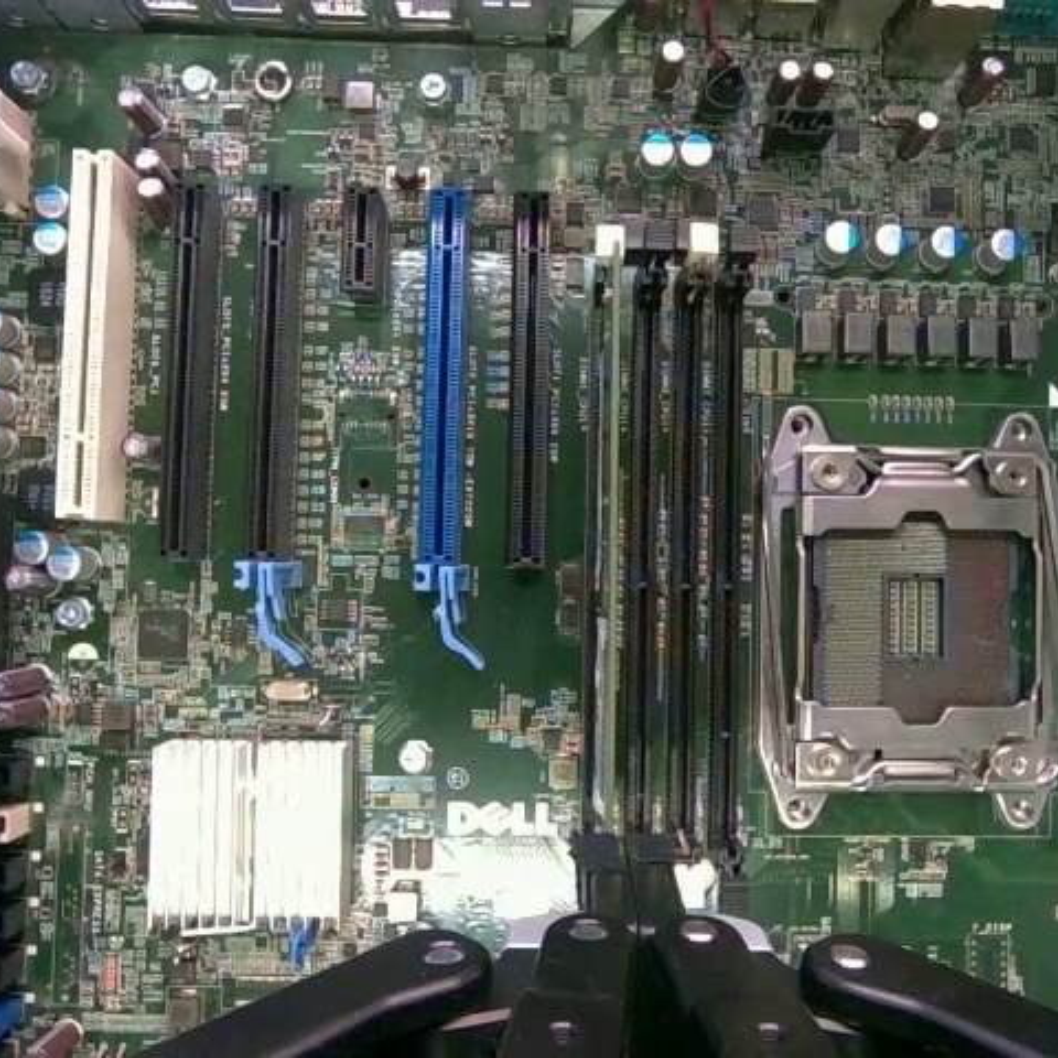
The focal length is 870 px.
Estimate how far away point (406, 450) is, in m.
0.213
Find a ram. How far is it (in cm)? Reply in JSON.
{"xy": [600, 554], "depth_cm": 21.1}
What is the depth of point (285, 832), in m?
0.199
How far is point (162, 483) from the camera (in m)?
0.203
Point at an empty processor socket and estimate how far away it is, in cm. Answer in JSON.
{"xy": [918, 596], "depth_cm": 21.2}
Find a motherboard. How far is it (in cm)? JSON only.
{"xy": [389, 728], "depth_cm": 20.9}
